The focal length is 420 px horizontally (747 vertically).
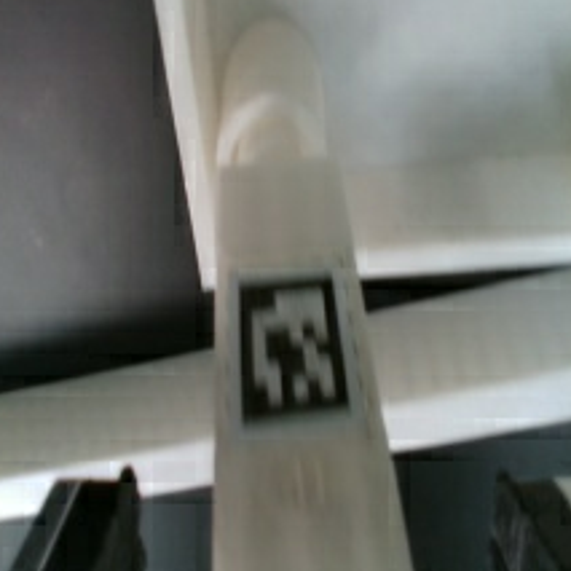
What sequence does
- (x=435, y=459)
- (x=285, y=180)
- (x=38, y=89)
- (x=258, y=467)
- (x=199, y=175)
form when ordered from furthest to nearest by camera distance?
1. (x=435, y=459)
2. (x=38, y=89)
3. (x=199, y=175)
4. (x=285, y=180)
5. (x=258, y=467)

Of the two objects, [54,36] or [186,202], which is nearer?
[54,36]

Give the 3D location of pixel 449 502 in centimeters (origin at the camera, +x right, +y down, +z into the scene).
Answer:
(10.4, 7.7, 27.0)

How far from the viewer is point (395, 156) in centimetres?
15.5

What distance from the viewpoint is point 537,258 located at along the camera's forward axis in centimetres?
13.9

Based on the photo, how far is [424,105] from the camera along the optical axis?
14.8 cm

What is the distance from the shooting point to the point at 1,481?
0.649 feet

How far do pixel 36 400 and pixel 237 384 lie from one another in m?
0.178

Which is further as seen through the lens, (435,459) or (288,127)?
(435,459)

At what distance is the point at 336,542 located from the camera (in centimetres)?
6.7

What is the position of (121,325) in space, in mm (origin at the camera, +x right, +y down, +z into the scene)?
(-76, 11, 197)

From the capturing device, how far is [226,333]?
0.083m

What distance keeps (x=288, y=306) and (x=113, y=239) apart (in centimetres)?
11.6

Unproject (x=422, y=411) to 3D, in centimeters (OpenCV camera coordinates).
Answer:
(5.6, 2.9, 17.4)

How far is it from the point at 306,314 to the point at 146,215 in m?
0.107

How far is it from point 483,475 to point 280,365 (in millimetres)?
222

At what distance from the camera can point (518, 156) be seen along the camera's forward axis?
0.155m

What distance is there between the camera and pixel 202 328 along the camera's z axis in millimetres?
199

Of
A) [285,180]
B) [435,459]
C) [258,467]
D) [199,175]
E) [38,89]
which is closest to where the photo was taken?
[258,467]

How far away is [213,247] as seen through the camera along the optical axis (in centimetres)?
13.3

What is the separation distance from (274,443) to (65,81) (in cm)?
11.6

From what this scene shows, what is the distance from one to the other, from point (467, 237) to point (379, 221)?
0.028 meters

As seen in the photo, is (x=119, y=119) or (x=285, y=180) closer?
(x=285, y=180)
